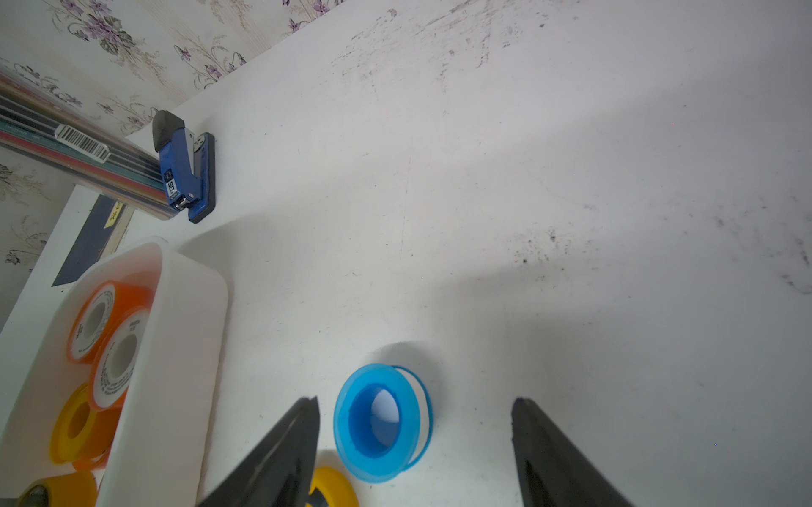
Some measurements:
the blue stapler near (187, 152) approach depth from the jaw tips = 12.5 inches.
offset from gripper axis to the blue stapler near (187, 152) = Left by 11.4 inches / up by 1.2 inches.
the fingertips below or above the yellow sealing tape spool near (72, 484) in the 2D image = Above.
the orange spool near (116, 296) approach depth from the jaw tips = 5.8 inches.
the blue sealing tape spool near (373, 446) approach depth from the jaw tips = 1.5 inches.
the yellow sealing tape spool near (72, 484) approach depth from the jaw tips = 1.8 inches.
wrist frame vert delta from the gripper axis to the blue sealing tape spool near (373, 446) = Down by 3.2 inches.
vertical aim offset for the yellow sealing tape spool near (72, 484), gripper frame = Down by 5.4 inches.
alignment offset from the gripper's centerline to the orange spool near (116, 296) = Left by 10.4 inches / down by 2.4 inches.
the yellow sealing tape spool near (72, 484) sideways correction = Left by 9.3 inches.
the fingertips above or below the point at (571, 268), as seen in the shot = Below.
